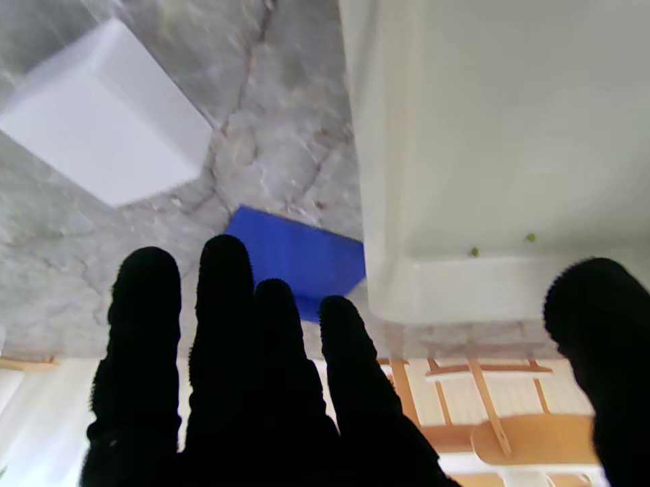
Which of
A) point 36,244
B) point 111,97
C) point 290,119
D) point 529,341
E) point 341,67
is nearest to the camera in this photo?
point 111,97

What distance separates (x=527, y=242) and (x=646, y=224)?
6.9cm

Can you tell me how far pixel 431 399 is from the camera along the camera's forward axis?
1.469 ft

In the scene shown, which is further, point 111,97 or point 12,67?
point 12,67

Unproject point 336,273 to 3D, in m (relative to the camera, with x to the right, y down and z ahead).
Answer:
(0.008, 0.023, 0.278)

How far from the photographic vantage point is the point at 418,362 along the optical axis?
0.484m

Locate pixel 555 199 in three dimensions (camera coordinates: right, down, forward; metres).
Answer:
(0.131, -0.025, 0.212)

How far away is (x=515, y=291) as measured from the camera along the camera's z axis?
27.7cm

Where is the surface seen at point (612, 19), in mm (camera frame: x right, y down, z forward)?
(101, -79, 130)

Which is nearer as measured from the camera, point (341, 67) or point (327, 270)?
point (341, 67)

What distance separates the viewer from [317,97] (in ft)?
0.521

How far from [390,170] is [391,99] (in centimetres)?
4.2

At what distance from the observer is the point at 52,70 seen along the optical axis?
0.431ft

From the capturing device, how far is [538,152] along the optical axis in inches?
7.21

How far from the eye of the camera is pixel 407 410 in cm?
44.3

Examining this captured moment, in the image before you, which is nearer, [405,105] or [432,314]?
[405,105]

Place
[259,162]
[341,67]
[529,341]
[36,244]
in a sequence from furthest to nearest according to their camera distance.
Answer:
1. [529,341]
2. [36,244]
3. [259,162]
4. [341,67]

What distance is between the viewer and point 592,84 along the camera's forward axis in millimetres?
152

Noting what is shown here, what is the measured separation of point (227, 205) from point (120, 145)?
0.084m

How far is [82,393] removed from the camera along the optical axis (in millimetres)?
474

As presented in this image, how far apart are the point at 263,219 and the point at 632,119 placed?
0.192 metres

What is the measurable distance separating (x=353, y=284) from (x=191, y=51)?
197 mm

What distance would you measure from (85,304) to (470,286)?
34.8 cm
